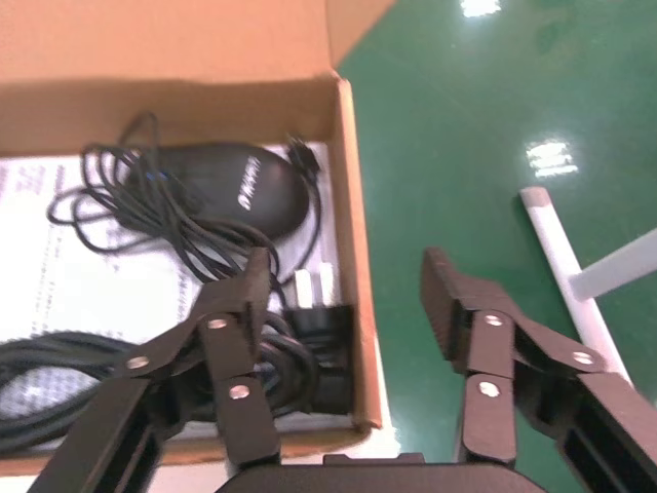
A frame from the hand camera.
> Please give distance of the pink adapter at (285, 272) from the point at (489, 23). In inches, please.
There isn't a pink adapter in this view.
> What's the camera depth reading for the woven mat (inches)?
I don't see the woven mat anywhere in the frame.
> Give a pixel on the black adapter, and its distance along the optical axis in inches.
(233, 185), 9.8 inches
